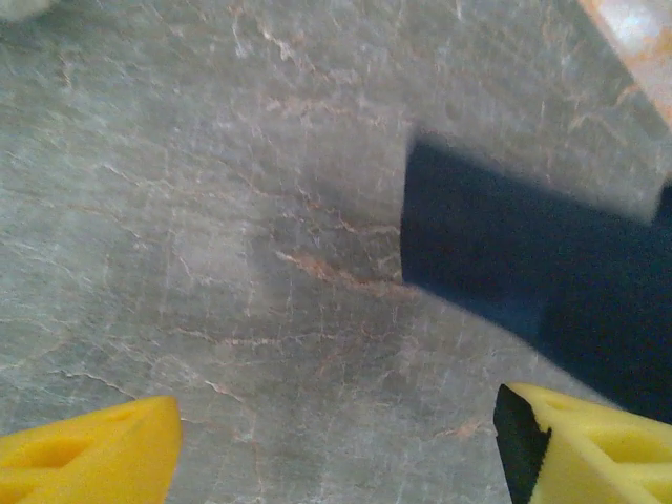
Work out how much farther the point at [545, 62] lies from the camera than the point at [412, 402] does.
A) 50 millimeters
B) 230 millimeters
C) 492 millimeters
D) 108 millimeters
A
Which one is less deep in the scene, the point at [279, 289] or the point at [485, 366]?
A) the point at [279, 289]
B) the point at [485, 366]
A
What's the camera depth reading for the point at [255, 229]?
A) 449 millimeters
B) 887 millimeters
C) 115 millimeters
D) 228 millimeters
D
Is the point at [142, 327] out past 100 millimeters from the camera?
A) No
B) Yes
B
